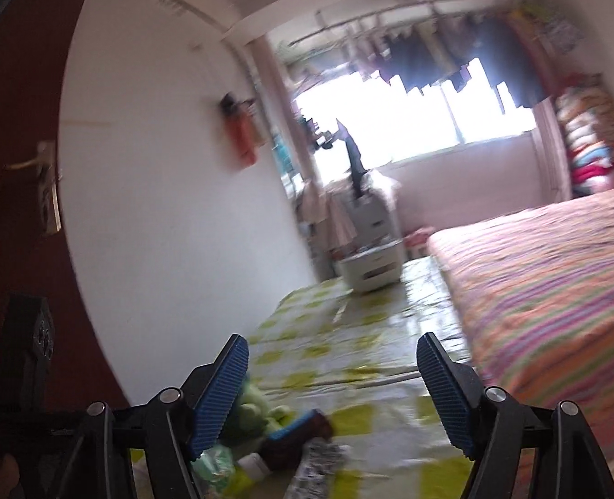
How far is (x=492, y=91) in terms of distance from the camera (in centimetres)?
183.7

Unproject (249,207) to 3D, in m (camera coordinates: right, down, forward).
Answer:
(-0.290, -0.211, 1.380)

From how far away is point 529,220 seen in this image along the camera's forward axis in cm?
97.6

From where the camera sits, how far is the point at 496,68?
162.8 cm

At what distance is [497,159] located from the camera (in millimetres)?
2248

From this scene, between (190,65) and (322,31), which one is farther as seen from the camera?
(322,31)

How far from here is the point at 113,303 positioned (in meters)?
0.604

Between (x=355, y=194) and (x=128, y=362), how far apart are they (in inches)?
73.67

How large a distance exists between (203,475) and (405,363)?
0.322 m

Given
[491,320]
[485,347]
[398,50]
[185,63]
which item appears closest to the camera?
[485,347]

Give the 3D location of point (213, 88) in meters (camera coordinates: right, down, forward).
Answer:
(-0.515, -0.873, 1.271)

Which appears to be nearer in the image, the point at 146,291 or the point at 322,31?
the point at 146,291

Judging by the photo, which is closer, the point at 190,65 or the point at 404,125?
the point at 190,65

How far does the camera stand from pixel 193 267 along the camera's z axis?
3.043 ft

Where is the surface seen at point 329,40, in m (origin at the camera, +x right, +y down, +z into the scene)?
(0.158, -1.972, 2.080)

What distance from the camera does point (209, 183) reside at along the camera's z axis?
112.3cm

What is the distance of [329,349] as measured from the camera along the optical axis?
52.7 centimetres

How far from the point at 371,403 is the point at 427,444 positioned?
4.47 inches

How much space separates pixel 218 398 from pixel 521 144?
3.216 metres

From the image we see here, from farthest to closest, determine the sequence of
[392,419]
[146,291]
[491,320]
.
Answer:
[146,291], [491,320], [392,419]

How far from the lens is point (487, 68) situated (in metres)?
1.679

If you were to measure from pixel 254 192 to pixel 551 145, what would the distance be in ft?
9.039

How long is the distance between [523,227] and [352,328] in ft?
2.911
